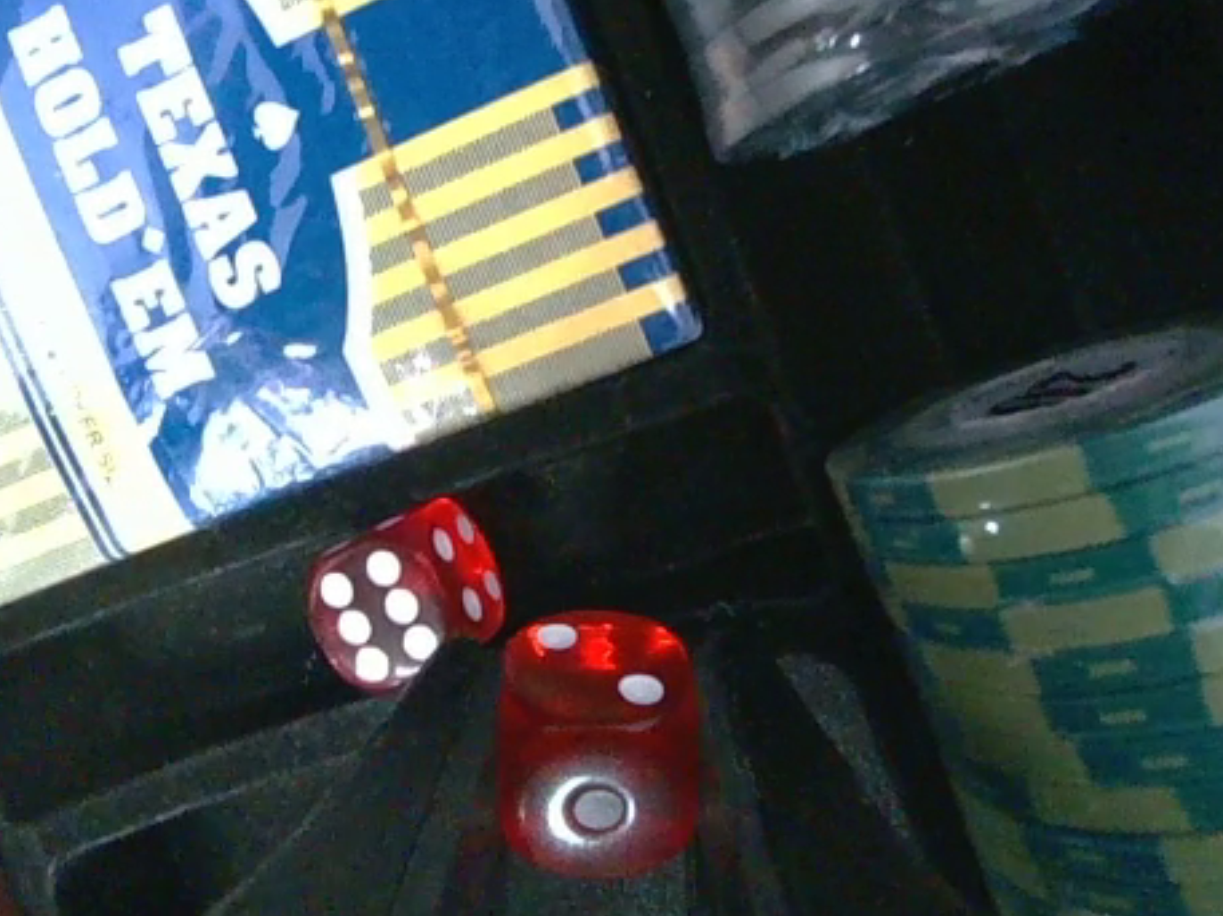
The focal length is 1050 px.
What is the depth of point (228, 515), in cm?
10.6
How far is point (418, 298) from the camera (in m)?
0.098
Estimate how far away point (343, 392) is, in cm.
10.1
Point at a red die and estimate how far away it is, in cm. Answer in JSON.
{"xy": [600, 692], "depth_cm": 8.2}
